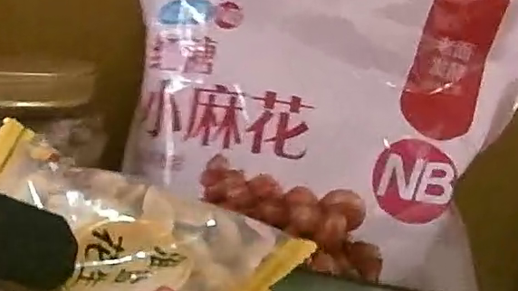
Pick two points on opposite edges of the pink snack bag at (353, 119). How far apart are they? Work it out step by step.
Physical size ~ 18.8 cm
Edge pixels: (142, 94), (495, 136)
Apparent size = sqrt((495 - 142)**2 + (136 - 94)**2) = 355 px
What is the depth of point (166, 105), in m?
0.355
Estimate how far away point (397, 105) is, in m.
0.321
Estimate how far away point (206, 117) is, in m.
0.342
